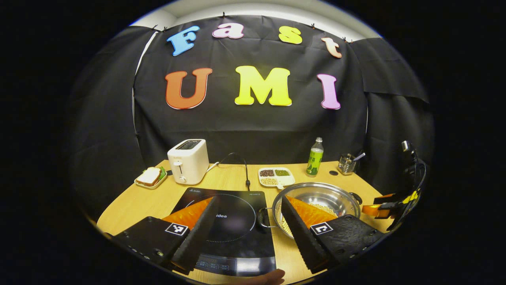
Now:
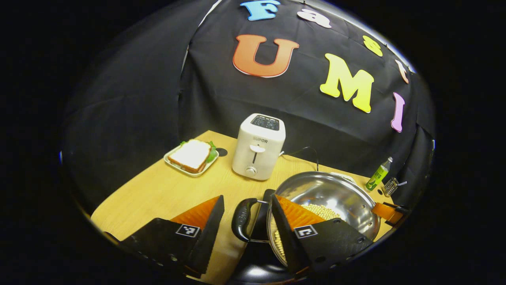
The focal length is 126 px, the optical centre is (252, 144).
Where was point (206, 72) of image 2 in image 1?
[151, 114]
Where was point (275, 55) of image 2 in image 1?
[195, 86]
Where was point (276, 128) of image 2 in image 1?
[193, 147]
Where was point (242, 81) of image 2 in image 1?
[176, 116]
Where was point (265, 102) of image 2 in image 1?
[196, 128]
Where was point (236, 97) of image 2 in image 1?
[175, 129]
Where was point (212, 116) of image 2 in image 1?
[164, 148]
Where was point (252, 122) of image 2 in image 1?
[178, 147]
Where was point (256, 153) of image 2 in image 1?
[179, 167]
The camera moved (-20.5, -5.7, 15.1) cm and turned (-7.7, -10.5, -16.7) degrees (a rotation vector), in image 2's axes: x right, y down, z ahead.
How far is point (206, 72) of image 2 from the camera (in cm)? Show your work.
In image 1: (151, 114)
Lens distortion: too large to triangulate
Depth by eye ~ 50.8 cm
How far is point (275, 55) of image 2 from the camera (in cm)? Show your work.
In image 1: (195, 86)
Lens distortion: too large to triangulate
Depth by eye ~ 45.4 cm
